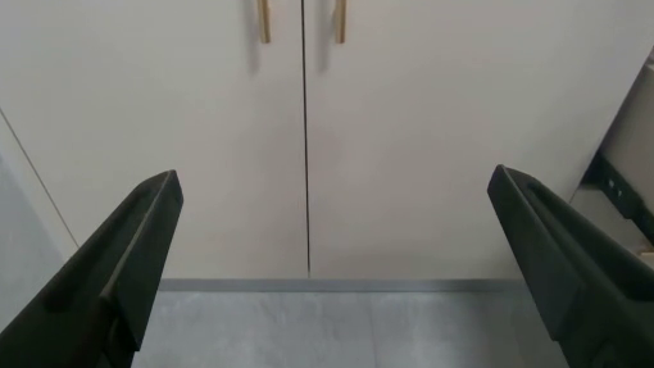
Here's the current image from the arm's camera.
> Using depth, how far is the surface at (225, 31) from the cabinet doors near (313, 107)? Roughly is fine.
0.14 metres
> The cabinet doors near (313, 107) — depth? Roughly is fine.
0.53 metres
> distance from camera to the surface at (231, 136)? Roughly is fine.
0.55 metres
